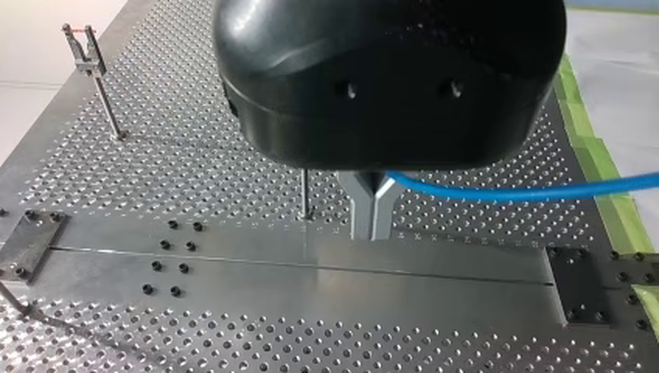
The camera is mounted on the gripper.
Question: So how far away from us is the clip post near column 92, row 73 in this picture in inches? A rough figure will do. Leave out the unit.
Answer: 24

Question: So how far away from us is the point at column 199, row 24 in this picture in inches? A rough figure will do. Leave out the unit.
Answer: 36

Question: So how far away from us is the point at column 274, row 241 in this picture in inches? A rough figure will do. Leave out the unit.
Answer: 22

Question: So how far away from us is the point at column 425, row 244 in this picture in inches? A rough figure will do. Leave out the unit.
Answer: 22

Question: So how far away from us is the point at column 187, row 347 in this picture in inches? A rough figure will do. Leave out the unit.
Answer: 18

